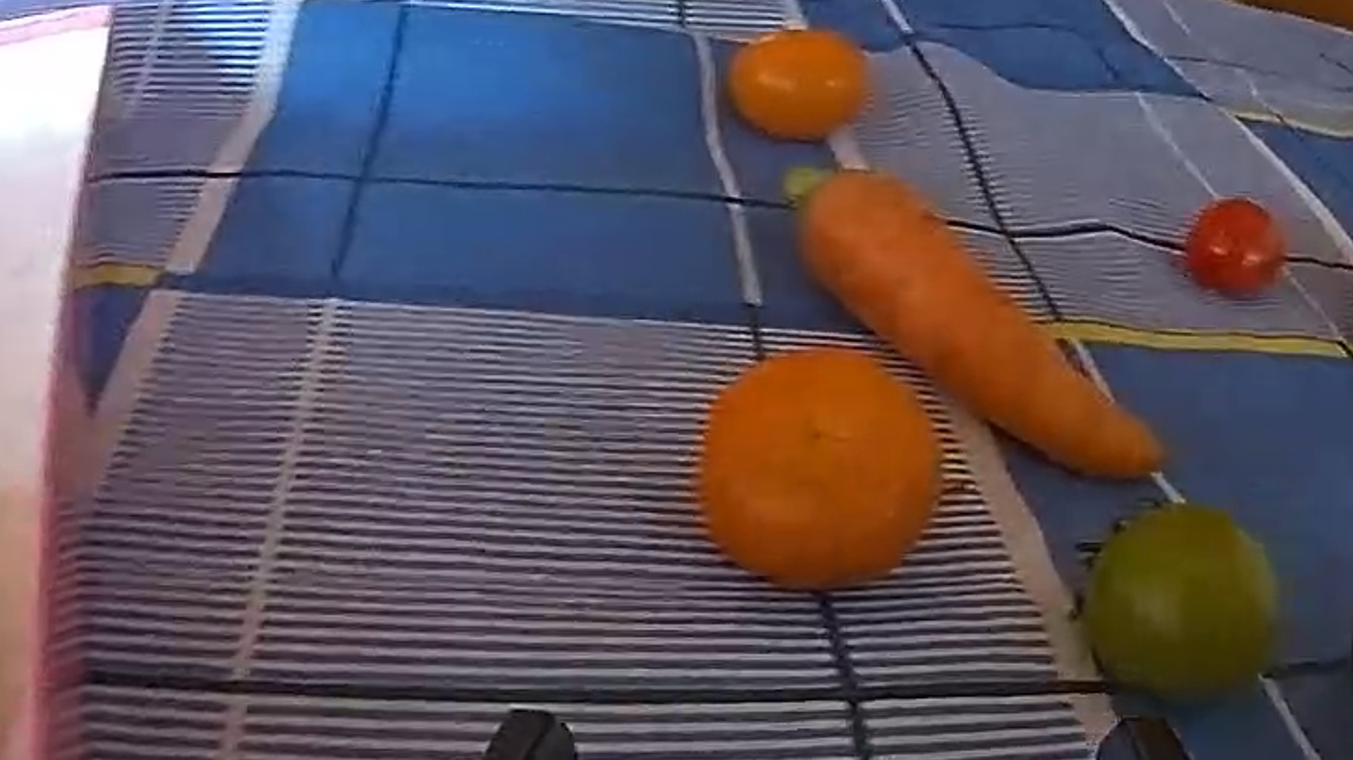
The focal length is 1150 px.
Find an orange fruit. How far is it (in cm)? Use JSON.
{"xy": [816, 459], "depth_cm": 18.1}
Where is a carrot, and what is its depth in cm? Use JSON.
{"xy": [878, 242], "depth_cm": 25.2}
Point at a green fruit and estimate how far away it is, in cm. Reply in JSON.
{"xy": [1177, 612], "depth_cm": 17.7}
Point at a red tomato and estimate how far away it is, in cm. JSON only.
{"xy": [1238, 251], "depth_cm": 30.5}
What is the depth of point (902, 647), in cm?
18.8
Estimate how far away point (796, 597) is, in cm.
19.2
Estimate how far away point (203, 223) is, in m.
0.240
